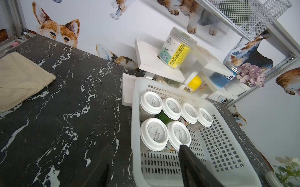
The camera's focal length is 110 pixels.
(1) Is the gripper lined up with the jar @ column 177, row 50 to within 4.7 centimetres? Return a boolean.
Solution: false
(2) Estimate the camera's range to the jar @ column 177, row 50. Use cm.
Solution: 29.7 centimetres
